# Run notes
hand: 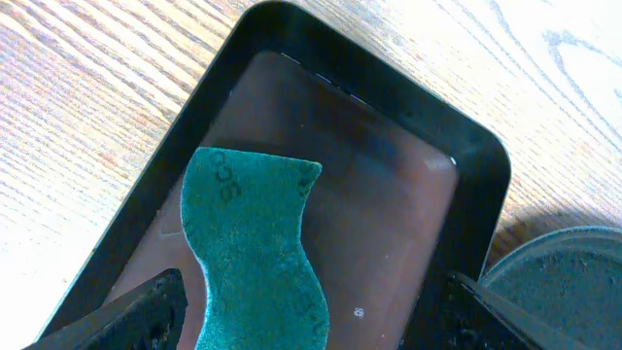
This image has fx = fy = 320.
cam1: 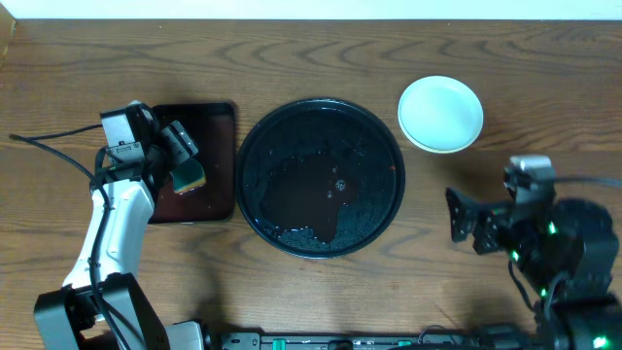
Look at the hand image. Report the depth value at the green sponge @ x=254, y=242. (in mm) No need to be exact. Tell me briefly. It's roughly 162 mm from the lens.
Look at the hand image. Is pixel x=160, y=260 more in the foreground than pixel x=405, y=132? Yes
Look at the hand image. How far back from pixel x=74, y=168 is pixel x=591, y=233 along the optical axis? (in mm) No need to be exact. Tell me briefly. 78 mm, approximately.
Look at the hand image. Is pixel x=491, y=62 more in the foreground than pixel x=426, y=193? No
